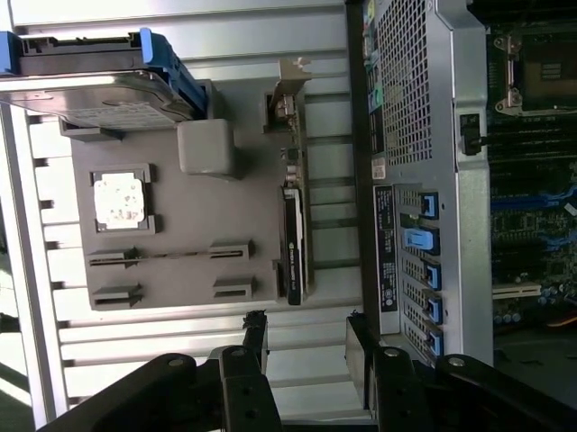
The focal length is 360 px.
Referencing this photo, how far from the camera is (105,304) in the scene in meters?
0.32

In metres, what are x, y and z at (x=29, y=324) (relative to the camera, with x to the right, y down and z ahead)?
(-0.255, 0.103, 0.347)

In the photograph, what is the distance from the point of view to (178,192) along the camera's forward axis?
331 mm

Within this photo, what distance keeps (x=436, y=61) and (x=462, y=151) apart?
1.98 inches

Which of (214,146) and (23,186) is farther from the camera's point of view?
(23,186)

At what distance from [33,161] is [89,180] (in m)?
0.07

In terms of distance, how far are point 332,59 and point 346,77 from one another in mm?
21

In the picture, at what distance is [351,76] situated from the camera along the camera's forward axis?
31.3 cm

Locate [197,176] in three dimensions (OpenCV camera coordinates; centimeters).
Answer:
(-8.4, -4.1, 33.1)

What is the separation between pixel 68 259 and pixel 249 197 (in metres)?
0.19

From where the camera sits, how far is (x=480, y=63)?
0.17 m

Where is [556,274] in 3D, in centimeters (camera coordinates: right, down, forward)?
(25.5, 5.1, 33.2)

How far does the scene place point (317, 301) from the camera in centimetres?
35.2

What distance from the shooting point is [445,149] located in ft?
0.59

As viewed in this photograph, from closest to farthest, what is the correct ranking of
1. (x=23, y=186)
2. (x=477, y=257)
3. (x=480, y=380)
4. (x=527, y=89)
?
(x=480, y=380), (x=477, y=257), (x=527, y=89), (x=23, y=186)

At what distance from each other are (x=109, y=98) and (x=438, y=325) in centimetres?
23.5

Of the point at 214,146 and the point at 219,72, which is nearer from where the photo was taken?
the point at 214,146

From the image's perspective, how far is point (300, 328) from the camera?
354mm

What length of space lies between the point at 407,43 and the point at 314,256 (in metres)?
0.20

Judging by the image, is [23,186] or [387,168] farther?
[23,186]

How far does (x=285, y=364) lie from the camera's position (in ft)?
1.17

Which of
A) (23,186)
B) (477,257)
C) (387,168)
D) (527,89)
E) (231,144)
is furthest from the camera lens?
(23,186)

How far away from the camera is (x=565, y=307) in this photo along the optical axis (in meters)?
0.33
